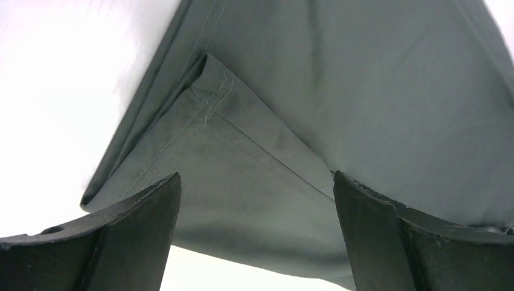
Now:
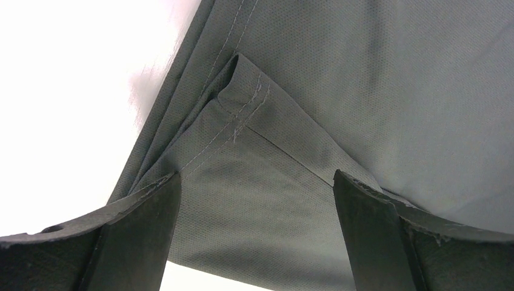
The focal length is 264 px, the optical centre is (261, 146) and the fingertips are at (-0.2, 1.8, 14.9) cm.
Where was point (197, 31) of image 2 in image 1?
[173, 34]
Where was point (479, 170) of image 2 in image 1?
[410, 156]
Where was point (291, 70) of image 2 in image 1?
[251, 69]
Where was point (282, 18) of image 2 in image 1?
[241, 27]
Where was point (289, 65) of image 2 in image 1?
[249, 65]
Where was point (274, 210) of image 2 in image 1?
[239, 189]
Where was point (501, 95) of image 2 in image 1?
[421, 93]
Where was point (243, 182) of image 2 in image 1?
[212, 163]
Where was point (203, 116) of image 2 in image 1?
[178, 103]
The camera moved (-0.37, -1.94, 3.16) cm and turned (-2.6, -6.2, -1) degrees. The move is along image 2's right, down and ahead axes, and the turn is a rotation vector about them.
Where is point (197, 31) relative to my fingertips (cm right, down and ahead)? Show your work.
Same point in image 1: (173, 34)
Lens distortion: small
With the camera's turn undone = (173, 34) rotated by (2.6, 6.2, 1) degrees = (204, 22)
Disparity in y = 22 - 31 = -9 px, too small to triangulate
Estimated depth ≈ 12.9 cm
Right of the camera = (x - centre x) * depth / focal length = (197 - 261) * 12.9 / 264 = -3.1 cm
Down from the camera = (y - centre y) * depth / focal length = (31 - 146) * 12.9 / 264 = -5.6 cm
From the fingertips = (right, down, depth) - fingertips = (-3.1, -5.6, 12.9) - (-0.2, 1.8, 14.9) = (-2.9, -7.4, -2.0) cm
If I closed now, would that point be between the fingertips? no
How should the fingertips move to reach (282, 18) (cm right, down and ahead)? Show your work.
Same point in image 1: (241, 27)
Lens distortion: small
With the camera's turn undone = (241, 27) rotated by (2.6, 6.2, 1) degrees = (272, 12)
Disparity in x = 272 - 282 = -10 px
Pixels from centre = 272 - 261 = 11 px
Depth = (focal length * move right - pixels from centre * move ahead) / disparity = (264 * (-0.37) - 11 * 3.16) / (-10) = (-97.68 - 34.76) / (-10) = -132.44 / (-10) = 13.2 cm
Right of the camera = (x - centre x) * depth / focal length = (282 - 261) * 13.2 / 264 = 1.1 cm
Down from the camera = (y - centre y) * depth / focal length = (18 - 146) * 13.2 / 264 = -6.4 cm
From the fingertips = (right, down, depth) - fingertips = (1.1, -6.4, 13.2) - (-0.2, 1.8, 14.9) = (1.3, -8.2, -1.7) cm
If I closed now, would that point be between the fingertips? no
